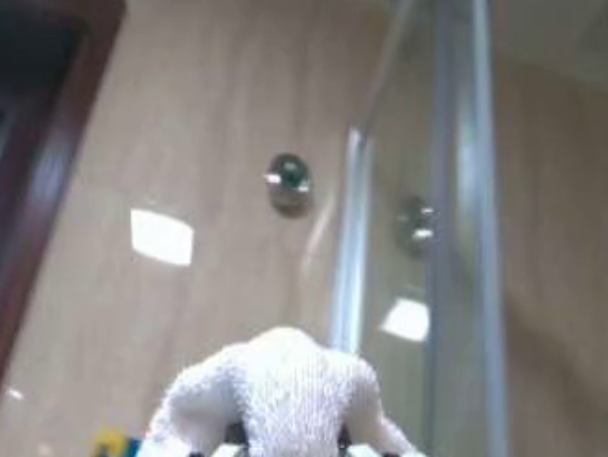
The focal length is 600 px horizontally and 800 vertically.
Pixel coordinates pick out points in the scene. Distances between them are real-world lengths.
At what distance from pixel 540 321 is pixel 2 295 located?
3.228 ft

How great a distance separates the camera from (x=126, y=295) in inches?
39.88

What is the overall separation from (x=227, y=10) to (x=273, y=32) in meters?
0.114

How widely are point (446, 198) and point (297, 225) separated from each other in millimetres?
493

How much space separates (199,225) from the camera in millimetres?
1113

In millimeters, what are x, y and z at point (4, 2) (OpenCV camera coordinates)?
(-635, -359, 1221)

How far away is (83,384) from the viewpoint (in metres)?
0.930

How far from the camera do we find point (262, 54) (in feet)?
4.433

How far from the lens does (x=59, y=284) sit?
3.254ft

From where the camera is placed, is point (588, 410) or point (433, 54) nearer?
point (433, 54)

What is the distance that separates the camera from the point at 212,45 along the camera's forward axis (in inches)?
52.22

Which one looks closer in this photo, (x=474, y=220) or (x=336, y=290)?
(x=474, y=220)

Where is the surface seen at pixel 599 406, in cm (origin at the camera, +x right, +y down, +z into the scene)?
(54.2, 24.6, 113.9)

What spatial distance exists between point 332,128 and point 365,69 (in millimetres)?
169

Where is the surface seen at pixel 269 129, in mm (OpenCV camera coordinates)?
(-74, -155, 1260)

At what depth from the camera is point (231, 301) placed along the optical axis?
1061 millimetres

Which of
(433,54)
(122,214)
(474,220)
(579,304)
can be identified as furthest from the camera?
(579,304)

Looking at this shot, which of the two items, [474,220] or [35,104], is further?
[35,104]

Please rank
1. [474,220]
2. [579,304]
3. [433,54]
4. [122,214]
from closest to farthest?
[474,220]
[433,54]
[122,214]
[579,304]

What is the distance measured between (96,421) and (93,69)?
0.564m

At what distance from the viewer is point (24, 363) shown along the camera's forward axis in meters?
0.919

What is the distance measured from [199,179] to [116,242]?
19.2 centimetres

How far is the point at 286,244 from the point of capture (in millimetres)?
1143
